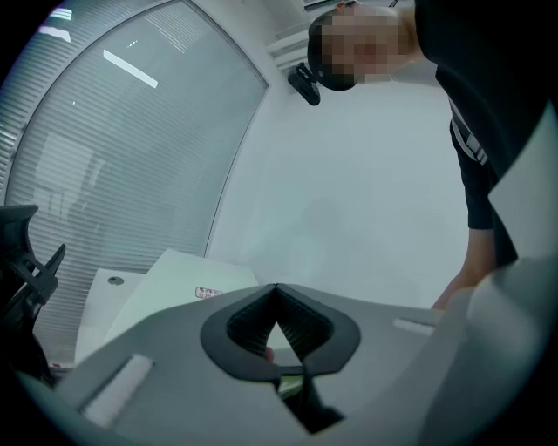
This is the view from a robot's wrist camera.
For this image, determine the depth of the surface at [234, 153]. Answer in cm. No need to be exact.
78 centimetres

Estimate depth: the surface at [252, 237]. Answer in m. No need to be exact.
0.97 metres

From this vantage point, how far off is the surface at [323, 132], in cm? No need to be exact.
80 centimetres

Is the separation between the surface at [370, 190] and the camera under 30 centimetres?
No

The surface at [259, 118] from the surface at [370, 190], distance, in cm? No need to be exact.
92 centimetres

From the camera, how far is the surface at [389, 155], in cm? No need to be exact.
57 centimetres

